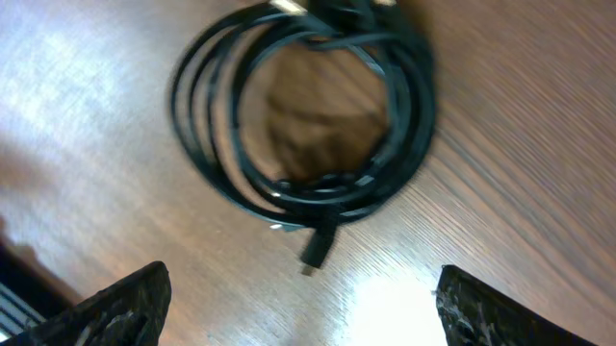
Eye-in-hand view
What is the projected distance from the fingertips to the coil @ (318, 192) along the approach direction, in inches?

About 3.5 inches

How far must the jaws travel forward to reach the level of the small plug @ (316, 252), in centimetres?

About 6.8 centimetres

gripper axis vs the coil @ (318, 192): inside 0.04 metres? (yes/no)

Yes

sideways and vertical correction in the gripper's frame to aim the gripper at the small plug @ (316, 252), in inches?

Right: 0.2 inches / down: 1.6 inches

